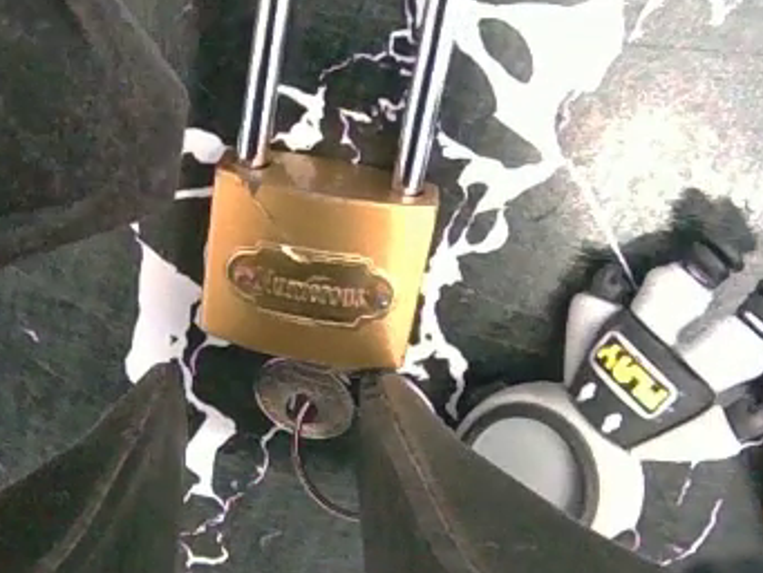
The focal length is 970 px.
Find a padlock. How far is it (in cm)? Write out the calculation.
Pixel: (323, 227)
Edge pixels: (251, 55), (442, 93)
Size in the image = sqrt((442 - 251)^2 + (93 - 55)^2) = 195 px
Physical size ≈ 2.6 cm
Depth = focal length * physical size / size in the image = 970 * 2.6 / 195 = 12.9 cm
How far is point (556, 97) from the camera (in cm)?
12.7
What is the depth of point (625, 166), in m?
0.130
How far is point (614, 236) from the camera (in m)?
0.134
